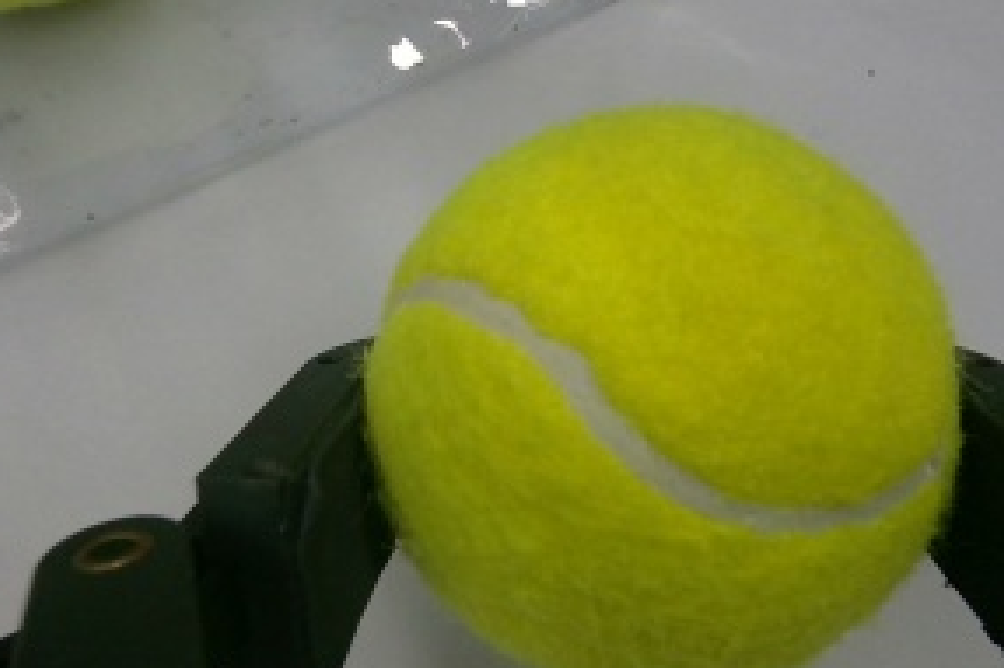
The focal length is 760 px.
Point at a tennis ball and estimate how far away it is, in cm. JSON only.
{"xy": [662, 431], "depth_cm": 6.1}
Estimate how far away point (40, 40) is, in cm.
17.9
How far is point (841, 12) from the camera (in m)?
0.202
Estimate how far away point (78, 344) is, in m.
0.148
